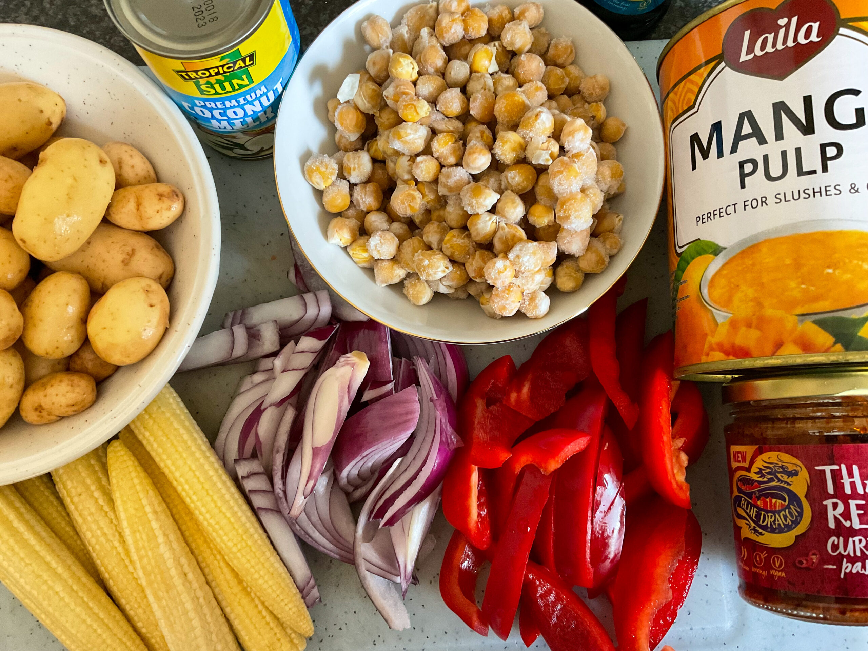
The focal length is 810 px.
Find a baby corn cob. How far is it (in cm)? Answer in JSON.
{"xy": [219, 506], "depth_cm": 29.8}
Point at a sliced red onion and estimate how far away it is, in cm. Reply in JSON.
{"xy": [363, 568], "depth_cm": 31.3}
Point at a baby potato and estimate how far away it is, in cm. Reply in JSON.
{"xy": [118, 259], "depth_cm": 28.8}
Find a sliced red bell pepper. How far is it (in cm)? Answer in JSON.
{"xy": [577, 484], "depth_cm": 30.0}
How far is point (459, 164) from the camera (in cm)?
29.1
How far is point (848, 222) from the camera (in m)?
0.241
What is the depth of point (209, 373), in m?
0.337
